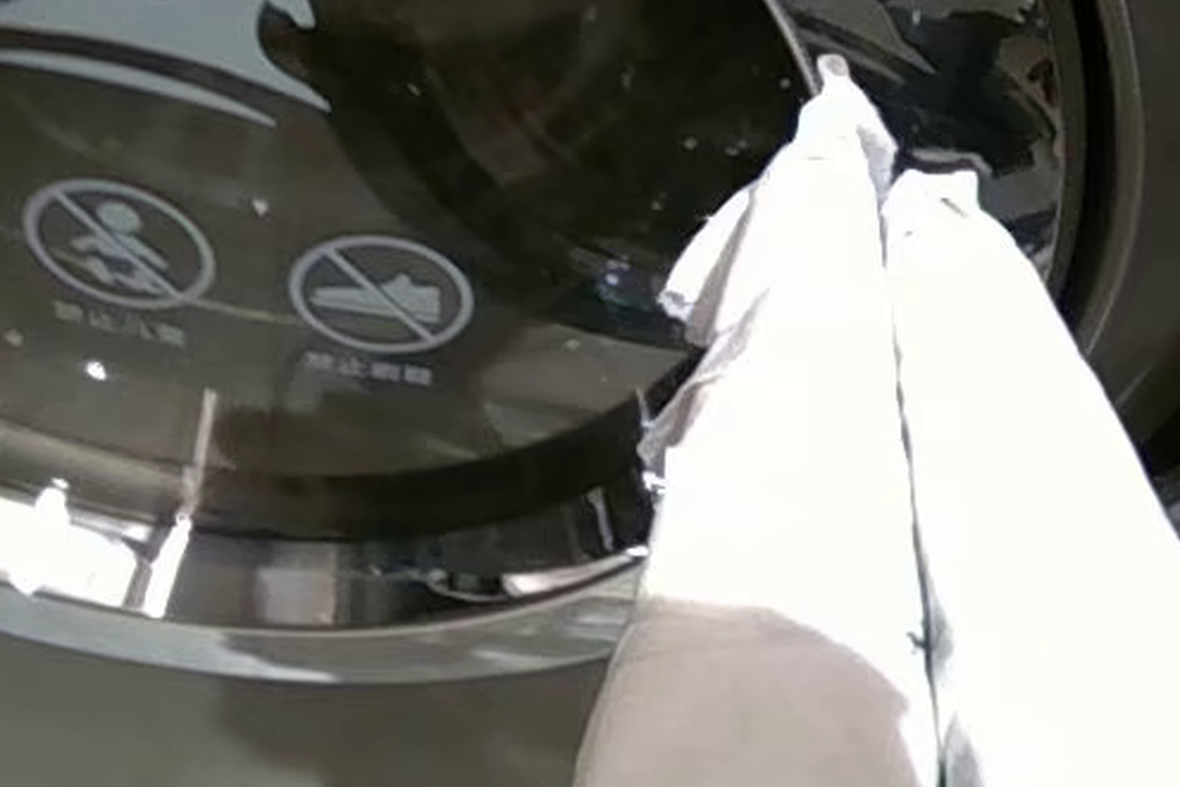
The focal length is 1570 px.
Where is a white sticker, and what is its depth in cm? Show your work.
Position in the image: (377, 287)
Endpoints: (289, 294), (470, 294)
Size in the image = 470 - 289 = 181 px
True size: about 5.4 cm
Distance from the camera = focal length * true size / size in the image = 1570 * 5.4 / 181 = 46.8 cm
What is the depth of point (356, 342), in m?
0.48
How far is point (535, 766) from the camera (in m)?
0.76
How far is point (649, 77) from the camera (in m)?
0.40
